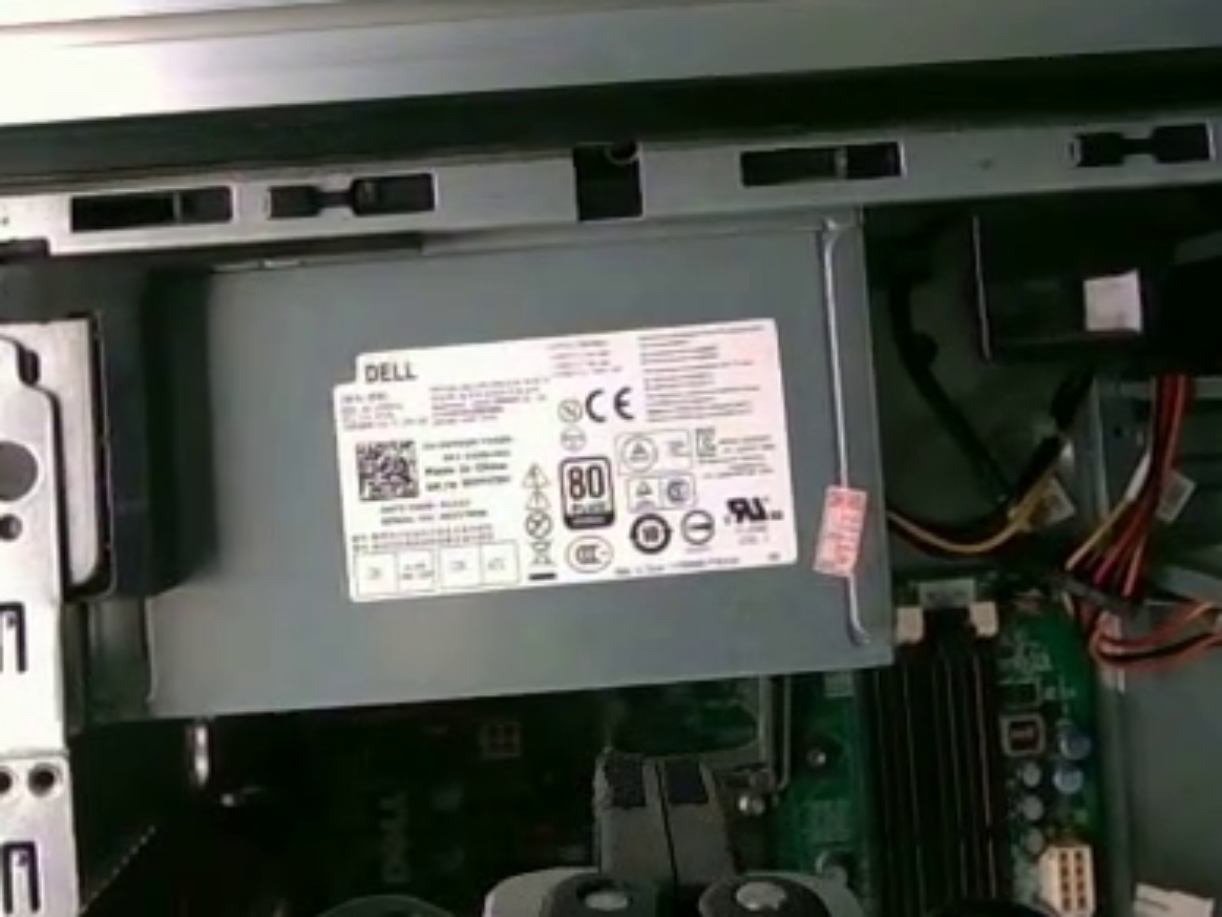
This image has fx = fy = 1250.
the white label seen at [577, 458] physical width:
0.04 m.
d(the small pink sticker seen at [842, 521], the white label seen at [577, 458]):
0.05 m.
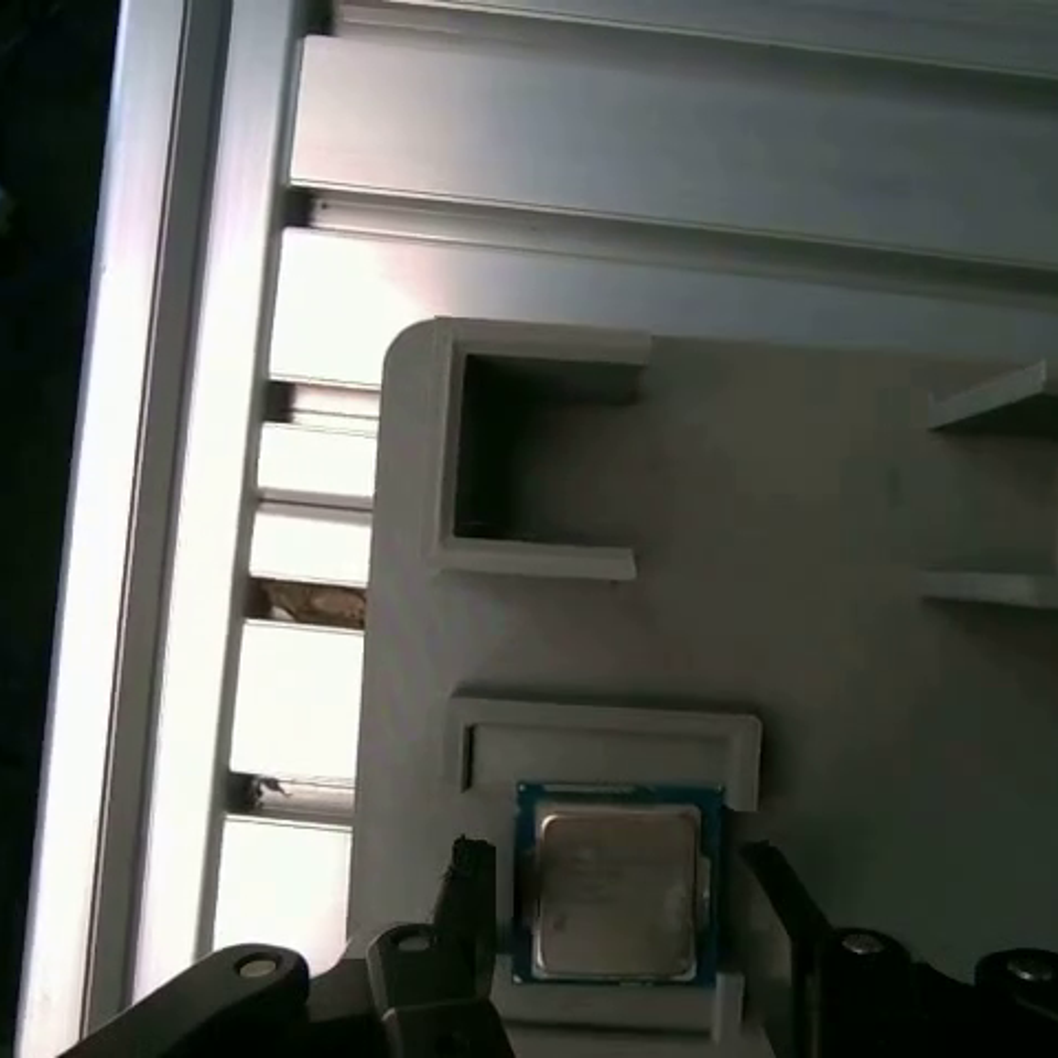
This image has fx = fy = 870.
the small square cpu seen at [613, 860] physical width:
0.04 m.
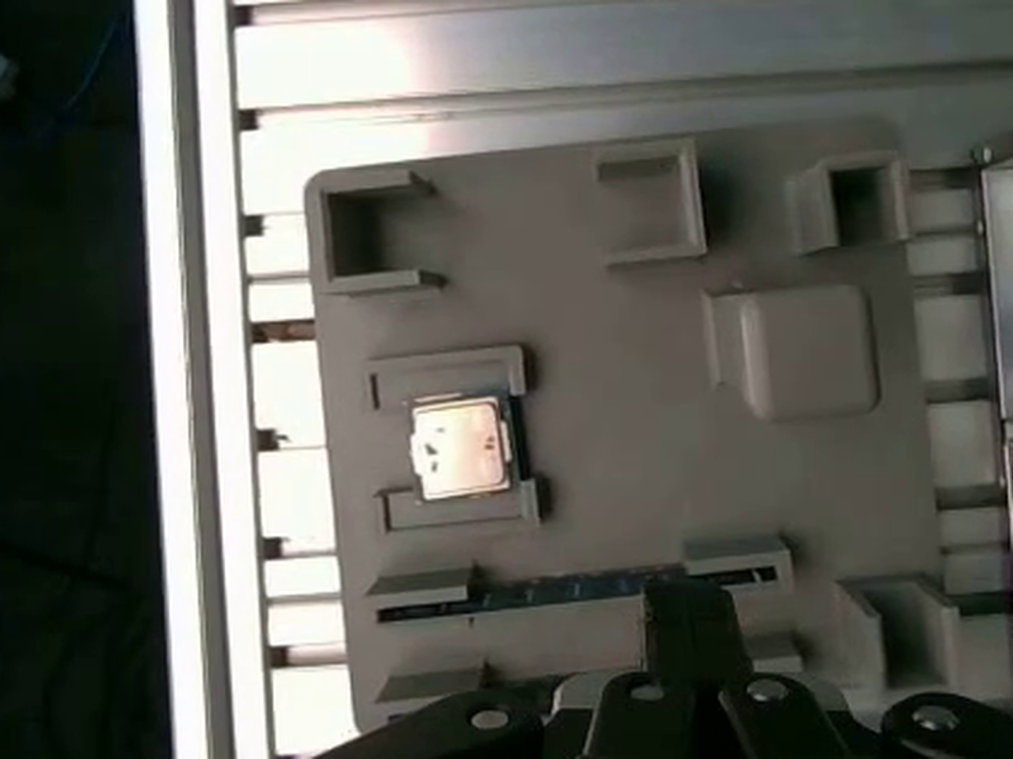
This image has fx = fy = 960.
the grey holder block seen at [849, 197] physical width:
0.04 m.
